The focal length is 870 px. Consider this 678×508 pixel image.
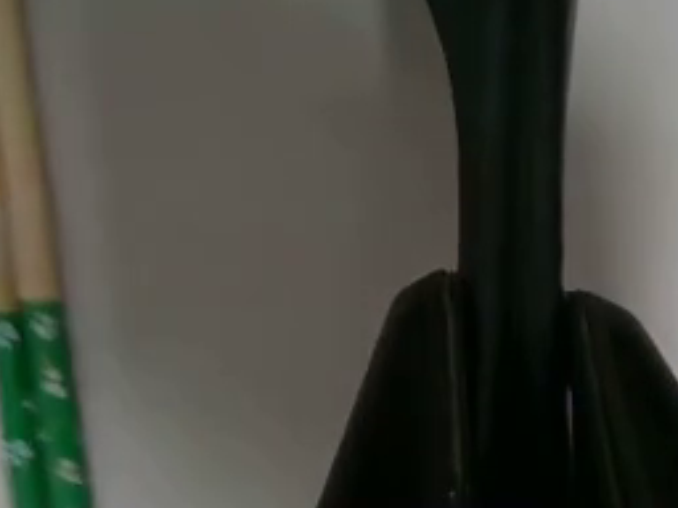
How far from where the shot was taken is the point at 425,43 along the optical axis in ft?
0.542

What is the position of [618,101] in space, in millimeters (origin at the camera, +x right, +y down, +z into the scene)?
(54, -29, 165)

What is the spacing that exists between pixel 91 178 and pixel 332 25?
5.4 cm

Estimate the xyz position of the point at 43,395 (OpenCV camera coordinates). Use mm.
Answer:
(-55, 27, 171)

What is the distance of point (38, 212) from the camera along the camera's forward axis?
17.1cm

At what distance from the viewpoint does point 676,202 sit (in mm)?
167

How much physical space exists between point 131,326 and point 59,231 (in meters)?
0.022

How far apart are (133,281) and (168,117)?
0.106 feet

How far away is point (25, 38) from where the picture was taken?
17.0 cm

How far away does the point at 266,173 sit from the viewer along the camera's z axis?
0.173 m

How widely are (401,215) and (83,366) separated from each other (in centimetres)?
6.9

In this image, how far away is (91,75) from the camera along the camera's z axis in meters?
0.173

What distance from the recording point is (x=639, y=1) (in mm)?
164

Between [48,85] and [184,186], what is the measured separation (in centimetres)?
3.0

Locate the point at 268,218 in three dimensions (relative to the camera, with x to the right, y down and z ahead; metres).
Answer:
(-0.013, -0.007, 0.173)

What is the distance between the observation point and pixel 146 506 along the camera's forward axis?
0.177m

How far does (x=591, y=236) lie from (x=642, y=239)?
10 millimetres

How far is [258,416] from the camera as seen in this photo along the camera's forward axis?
6.90 inches
